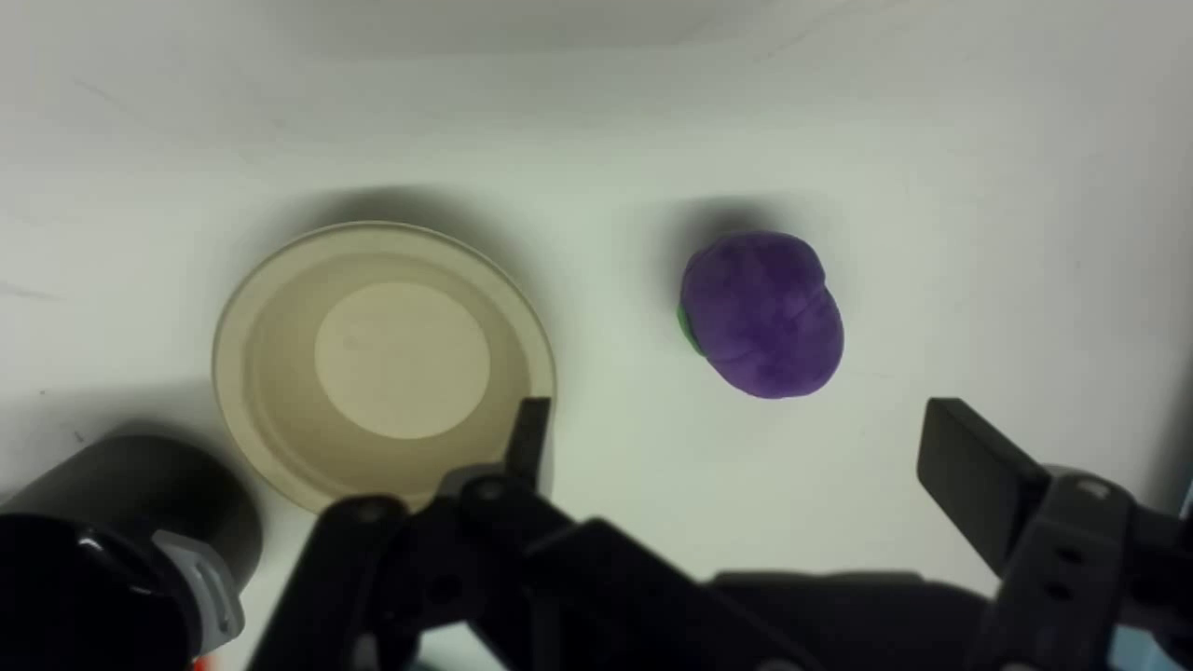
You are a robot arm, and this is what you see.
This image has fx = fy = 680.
Mirror this picture across its vertical midline: is the shallow beige bowl at [383, 350] now right or left of centre?
A. right
B. left
A
To reach the shallow beige bowl at [383, 350] from the image centre, should the gripper move towards or away from the image's right edge?
A. away from
B. towards
A
